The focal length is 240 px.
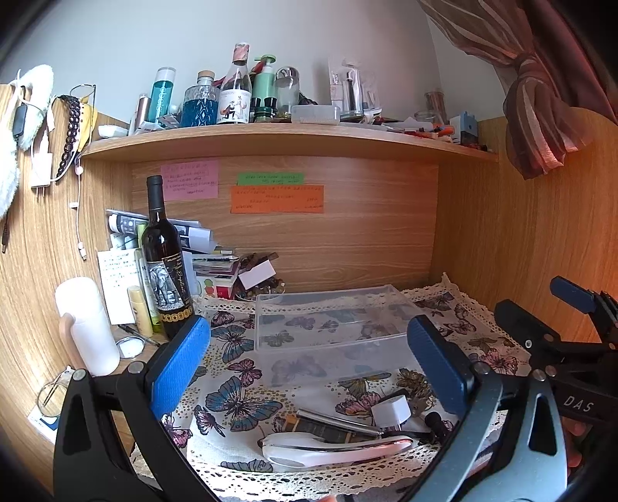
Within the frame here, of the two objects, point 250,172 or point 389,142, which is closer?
point 389,142

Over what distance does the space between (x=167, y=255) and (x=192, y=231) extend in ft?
0.24

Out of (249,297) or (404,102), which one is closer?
(249,297)

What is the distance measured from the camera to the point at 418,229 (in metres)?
0.57

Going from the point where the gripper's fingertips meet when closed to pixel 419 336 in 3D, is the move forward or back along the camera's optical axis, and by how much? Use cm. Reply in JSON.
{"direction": "back", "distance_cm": 3.9}

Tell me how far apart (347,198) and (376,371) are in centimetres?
37.3

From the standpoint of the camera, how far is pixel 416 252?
0.59 metres

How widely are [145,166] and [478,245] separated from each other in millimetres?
771

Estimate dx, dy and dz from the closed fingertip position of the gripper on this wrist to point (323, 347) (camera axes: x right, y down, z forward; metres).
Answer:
(0.017, 0.081, 0.132)

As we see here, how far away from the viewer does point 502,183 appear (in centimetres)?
33.3

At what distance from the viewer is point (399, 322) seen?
433 millimetres

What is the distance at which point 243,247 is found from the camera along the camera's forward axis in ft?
1.72

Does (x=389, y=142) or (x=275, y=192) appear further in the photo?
(x=275, y=192)

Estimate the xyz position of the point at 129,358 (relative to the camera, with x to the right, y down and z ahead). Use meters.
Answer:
(-0.310, 0.189, 0.288)

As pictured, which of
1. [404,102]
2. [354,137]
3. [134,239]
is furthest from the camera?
[404,102]

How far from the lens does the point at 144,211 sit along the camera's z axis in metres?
0.46

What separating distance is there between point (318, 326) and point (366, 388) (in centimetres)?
17.3

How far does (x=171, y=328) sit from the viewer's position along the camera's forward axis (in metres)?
0.34

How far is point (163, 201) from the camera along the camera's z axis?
32.1cm

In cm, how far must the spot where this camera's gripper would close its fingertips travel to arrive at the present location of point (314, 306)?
37.0

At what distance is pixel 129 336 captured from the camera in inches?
13.44

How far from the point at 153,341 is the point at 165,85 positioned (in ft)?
1.59

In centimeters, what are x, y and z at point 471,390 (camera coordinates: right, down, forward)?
(5.3, 4.6, 5.3)

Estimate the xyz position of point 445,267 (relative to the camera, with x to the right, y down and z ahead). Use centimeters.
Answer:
(35.0, 4.6, 53.3)

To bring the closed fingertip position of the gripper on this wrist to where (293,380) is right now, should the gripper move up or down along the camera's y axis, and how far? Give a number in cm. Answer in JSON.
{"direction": "down", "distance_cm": 13.5}

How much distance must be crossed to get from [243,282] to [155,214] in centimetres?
22.0

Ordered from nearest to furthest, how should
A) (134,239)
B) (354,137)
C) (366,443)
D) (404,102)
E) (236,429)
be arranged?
(366,443), (236,429), (354,137), (134,239), (404,102)
